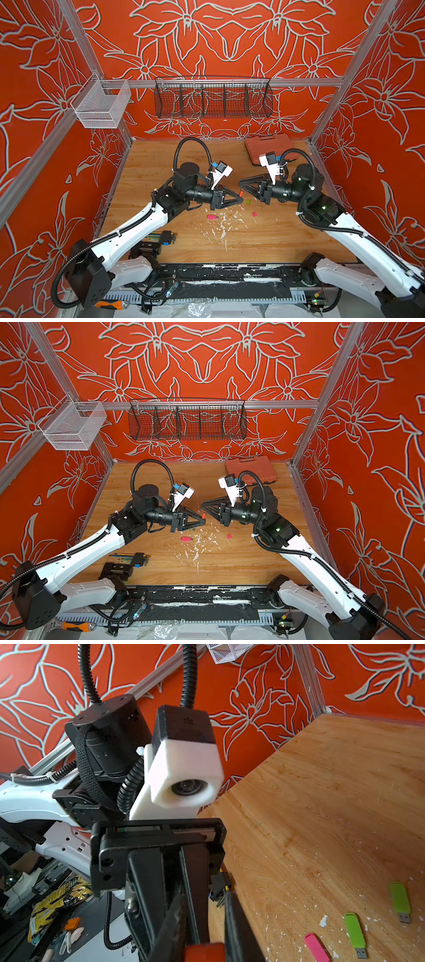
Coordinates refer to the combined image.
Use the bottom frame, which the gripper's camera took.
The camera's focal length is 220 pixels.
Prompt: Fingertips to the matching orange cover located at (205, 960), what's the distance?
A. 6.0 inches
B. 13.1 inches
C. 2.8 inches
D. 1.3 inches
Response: D

